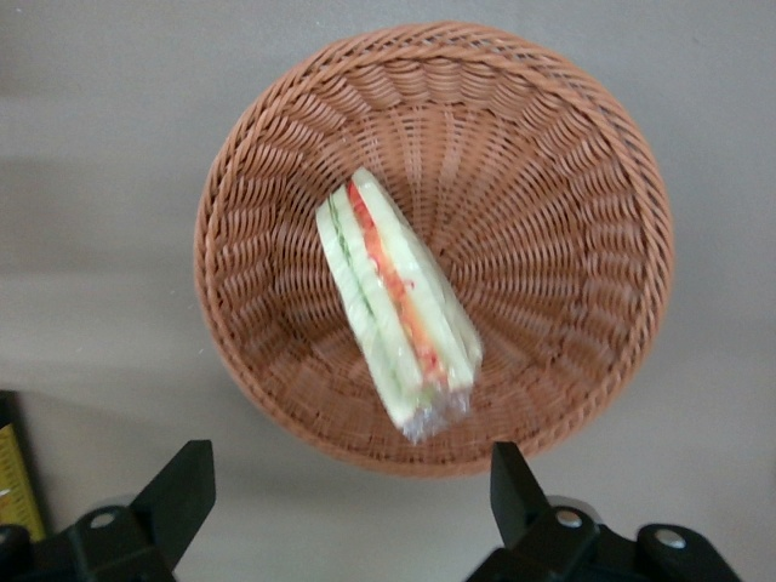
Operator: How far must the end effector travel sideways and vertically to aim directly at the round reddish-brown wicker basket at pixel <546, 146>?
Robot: Aiming the tool tip at the round reddish-brown wicker basket at pixel <546, 146> without moving forward requires 4.3 in right and 4.8 in up.
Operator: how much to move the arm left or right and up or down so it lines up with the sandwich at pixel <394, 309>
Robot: The alignment correction needed for the sandwich at pixel <394, 309> in the end effector's frame is 0.6 in right and 1.2 in up.
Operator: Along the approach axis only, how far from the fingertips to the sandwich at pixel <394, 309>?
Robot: The forward distance from the fingertips along the approach axis to the sandwich at pixel <394, 309> is 3.7 in.
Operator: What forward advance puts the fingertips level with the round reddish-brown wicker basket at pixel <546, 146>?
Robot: The round reddish-brown wicker basket at pixel <546, 146> lies ahead of the gripper tips, along the gripper axis, by 5.9 in.
